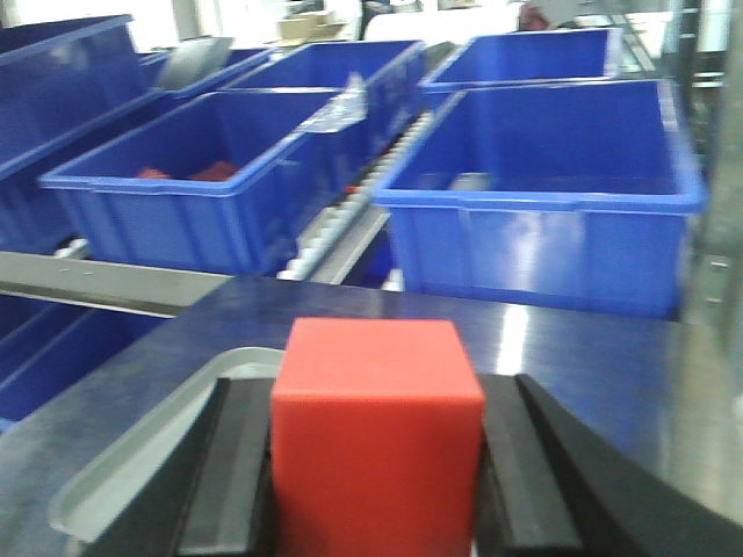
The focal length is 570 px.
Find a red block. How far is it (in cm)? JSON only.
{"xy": [374, 441], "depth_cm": 8.7}
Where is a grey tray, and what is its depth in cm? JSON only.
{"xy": [139, 464], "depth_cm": 48.0}
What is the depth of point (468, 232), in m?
0.67
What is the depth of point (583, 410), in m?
0.50
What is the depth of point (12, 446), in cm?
52.4
